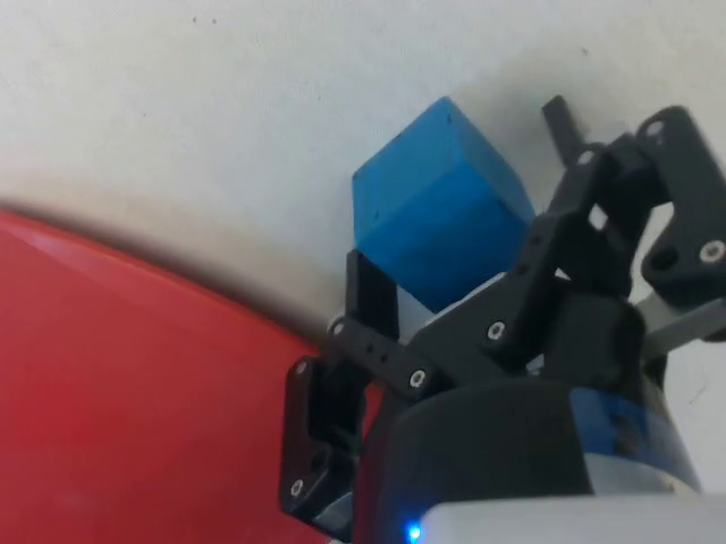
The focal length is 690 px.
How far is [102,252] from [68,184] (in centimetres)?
3.2

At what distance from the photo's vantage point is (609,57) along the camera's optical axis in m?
0.250

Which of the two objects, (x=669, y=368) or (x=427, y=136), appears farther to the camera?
(x=669, y=368)

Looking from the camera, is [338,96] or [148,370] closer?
[338,96]

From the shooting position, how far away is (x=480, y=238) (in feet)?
0.769

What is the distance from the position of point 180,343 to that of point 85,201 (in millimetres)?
82

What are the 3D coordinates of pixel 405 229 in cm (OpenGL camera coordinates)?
(1.4, 1.9, -23.4)

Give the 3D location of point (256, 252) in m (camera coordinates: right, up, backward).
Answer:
(-0.047, 0.014, -0.297)

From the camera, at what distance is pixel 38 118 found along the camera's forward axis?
10.01 inches

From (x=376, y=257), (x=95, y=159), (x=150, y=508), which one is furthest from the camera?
(x=150, y=508)

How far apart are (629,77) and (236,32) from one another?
14.2 centimetres

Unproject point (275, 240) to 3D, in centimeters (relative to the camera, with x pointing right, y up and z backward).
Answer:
(-3.8, 1.9, -29.4)

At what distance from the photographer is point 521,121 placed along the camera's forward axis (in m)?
0.264

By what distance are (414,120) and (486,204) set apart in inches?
2.06

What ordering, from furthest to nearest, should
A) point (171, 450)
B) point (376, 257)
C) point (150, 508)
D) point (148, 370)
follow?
point (150, 508) → point (171, 450) → point (148, 370) → point (376, 257)

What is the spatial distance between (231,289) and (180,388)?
0.226 feet

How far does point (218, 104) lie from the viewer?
254 millimetres

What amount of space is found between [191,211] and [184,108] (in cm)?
4.5

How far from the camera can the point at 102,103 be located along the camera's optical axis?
252 millimetres

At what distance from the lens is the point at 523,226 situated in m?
0.232

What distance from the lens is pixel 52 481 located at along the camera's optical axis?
15.29 inches

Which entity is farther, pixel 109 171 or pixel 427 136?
pixel 109 171

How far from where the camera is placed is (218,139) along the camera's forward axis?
26.3 centimetres
